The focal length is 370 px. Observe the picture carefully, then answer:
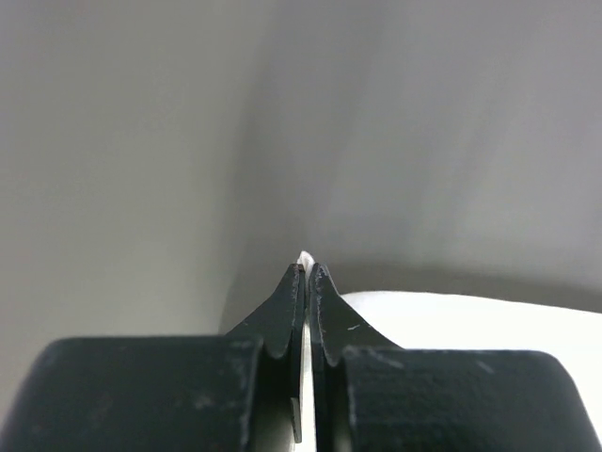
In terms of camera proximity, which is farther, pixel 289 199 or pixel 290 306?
pixel 289 199

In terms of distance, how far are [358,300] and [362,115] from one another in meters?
0.08

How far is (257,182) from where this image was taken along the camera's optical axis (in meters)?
0.16

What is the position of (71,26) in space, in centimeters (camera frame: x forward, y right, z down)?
(14.4, -9.3, -7.9)

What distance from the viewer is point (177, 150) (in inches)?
6.05

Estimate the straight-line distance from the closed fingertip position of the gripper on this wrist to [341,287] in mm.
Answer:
22

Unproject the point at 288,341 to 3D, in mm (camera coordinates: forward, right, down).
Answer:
(76, -4, 24)

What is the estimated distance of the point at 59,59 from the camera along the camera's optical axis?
0.15 m

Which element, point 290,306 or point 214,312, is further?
point 214,312

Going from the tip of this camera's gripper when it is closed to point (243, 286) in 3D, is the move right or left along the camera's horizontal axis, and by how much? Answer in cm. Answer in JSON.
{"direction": "left", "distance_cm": 2.9}

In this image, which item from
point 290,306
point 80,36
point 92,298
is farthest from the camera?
point 92,298

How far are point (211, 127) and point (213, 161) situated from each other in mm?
14

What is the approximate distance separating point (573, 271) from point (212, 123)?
0.17m

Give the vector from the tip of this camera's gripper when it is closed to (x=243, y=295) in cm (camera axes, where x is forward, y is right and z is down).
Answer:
(1.6, -2.9, 1.2)

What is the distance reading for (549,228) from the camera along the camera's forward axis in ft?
0.52

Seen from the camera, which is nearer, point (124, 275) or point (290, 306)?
point (290, 306)

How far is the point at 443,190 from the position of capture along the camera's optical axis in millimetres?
156

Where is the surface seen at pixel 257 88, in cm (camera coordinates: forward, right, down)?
(14.9, -2.0, -5.6)

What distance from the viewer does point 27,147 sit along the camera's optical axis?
153mm

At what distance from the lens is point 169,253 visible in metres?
0.16

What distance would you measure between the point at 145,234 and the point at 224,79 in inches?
2.91

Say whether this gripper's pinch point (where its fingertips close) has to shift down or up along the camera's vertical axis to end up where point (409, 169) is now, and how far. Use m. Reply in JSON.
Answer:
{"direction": "up", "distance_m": 0.043}

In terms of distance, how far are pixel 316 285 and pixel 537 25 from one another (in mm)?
134

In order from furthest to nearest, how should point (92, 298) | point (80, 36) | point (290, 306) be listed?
point (92, 298)
point (80, 36)
point (290, 306)

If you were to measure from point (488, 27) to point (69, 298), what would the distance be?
0.21 metres

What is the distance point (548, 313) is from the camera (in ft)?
0.50

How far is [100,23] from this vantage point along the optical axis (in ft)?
0.47
